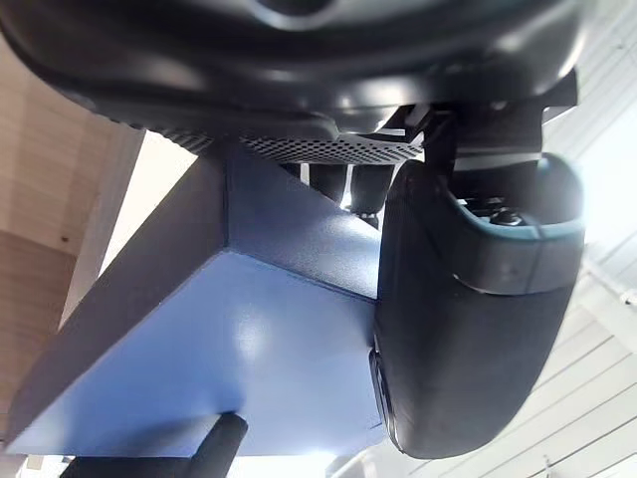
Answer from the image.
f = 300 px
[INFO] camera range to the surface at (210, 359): 8.3 centimeters
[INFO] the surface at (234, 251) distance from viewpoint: 5.5 centimeters
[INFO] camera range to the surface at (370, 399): 13.4 centimeters
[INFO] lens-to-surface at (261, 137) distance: 6.9 centimeters
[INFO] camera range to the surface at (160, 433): 10.9 centimeters
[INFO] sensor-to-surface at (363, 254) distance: 9.6 centimeters
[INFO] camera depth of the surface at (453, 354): 5.5 centimeters
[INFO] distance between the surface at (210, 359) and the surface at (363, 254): 5.4 centimeters
